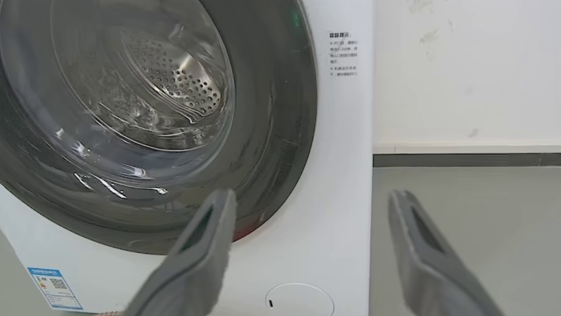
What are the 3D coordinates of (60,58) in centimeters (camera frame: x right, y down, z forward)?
(-29.2, -13.1, 53.5)

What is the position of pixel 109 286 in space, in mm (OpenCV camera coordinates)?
(-304, 227, 691)

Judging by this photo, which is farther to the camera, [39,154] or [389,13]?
[389,13]

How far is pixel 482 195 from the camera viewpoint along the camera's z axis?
978 millimetres

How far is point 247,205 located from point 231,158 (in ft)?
0.21

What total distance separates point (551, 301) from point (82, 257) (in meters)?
0.85

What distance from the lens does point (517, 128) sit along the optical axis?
1013mm

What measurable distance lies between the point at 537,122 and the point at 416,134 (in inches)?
12.46

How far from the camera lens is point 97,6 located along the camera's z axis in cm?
48.0

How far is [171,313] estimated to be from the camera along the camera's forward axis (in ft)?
0.25

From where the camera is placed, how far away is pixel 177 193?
539 mm

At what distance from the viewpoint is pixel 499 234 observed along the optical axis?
0.85 metres

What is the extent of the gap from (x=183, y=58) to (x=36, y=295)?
2.249 feet

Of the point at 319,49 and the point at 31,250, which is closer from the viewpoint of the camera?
the point at 319,49

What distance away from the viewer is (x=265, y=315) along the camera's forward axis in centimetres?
66.4

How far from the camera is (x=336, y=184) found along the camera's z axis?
1.647ft

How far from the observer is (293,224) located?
550 mm

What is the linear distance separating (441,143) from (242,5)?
0.85 m

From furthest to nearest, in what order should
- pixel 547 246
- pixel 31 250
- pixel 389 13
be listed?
pixel 389 13 → pixel 547 246 → pixel 31 250

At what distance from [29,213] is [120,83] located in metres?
0.28

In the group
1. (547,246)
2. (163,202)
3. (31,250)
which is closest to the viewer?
(163,202)

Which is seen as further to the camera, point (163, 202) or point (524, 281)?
point (524, 281)

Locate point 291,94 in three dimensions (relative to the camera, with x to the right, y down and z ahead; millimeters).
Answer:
(10, -66, 411)
